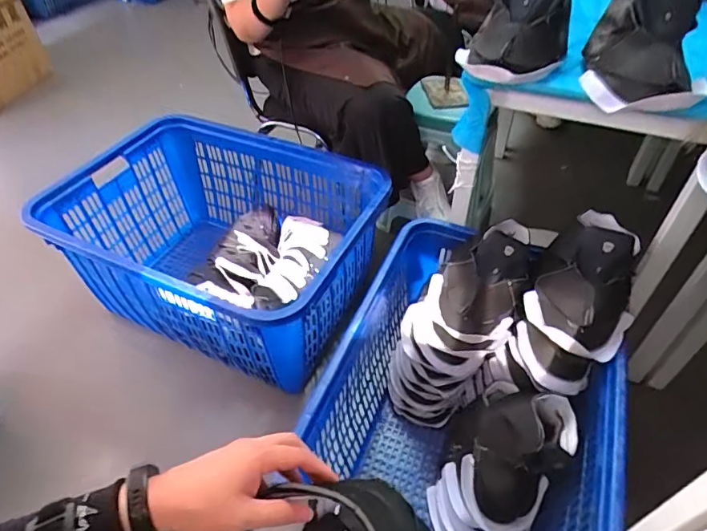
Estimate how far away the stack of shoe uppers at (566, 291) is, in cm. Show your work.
Opposite edges: (616, 219), (542, 391)
Actual size ≈ 37.7 cm
Size in pixels = √((616 − 542)² + (391 − 219)²) = 187 px
Focal length ≈ 470 px
Depth = focal length × actual size / size in pixels = 470 × 37.7 / 187 = 94.8 cm
